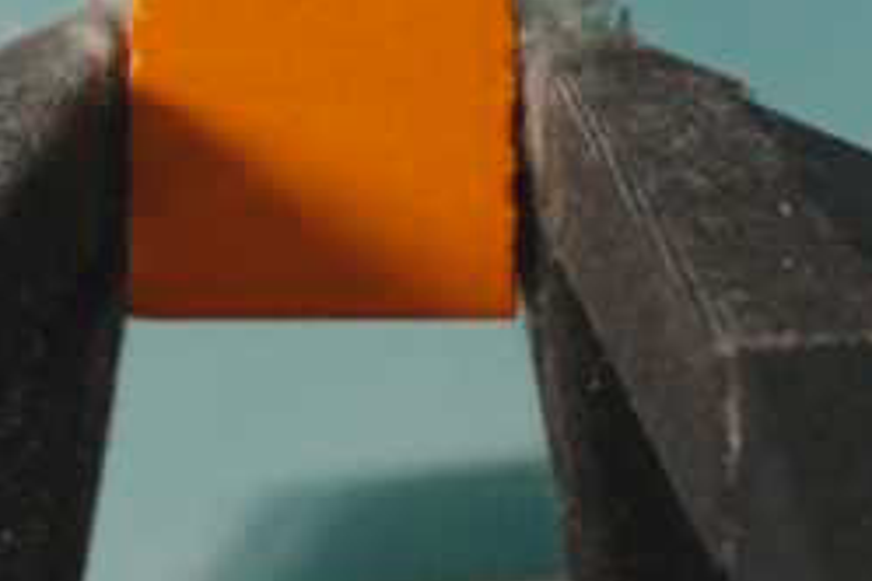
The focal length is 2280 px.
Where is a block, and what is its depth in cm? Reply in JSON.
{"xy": [320, 131], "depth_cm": 13.7}
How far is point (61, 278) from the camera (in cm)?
13.0
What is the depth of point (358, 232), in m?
0.136
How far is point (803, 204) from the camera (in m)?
0.108
